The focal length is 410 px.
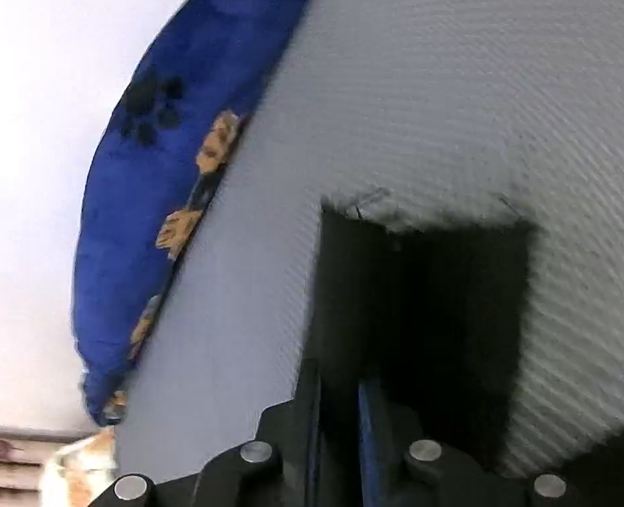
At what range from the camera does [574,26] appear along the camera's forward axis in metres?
0.107

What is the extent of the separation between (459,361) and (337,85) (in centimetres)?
17.1

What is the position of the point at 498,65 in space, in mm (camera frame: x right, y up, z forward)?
(71, 73, 136)

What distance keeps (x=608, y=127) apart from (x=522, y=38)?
0.174ft

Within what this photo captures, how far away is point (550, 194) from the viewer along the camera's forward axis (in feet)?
0.373

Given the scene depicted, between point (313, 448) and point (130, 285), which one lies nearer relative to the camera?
point (313, 448)

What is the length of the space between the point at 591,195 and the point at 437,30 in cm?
11.1

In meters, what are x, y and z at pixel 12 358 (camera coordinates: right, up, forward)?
(-0.642, -0.215, 0.688)

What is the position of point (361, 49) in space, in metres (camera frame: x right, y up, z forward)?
(0.027, 0.117, 0.215)

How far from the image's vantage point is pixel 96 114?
37.7 cm

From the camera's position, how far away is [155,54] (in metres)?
0.296

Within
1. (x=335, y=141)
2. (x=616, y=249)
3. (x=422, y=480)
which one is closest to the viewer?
(x=422, y=480)

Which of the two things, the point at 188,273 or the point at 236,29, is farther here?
the point at 188,273

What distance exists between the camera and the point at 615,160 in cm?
9.5

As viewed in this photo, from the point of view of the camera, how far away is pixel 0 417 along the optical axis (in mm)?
896

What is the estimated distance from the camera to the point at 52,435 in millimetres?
1061

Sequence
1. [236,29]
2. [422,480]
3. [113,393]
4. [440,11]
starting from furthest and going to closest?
[113,393]
[236,29]
[440,11]
[422,480]

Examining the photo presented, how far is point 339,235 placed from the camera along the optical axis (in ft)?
0.436

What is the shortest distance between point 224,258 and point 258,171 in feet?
0.253

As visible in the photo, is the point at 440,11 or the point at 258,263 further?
the point at 258,263

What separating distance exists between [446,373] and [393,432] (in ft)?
0.199

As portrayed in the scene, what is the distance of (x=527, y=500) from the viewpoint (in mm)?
61
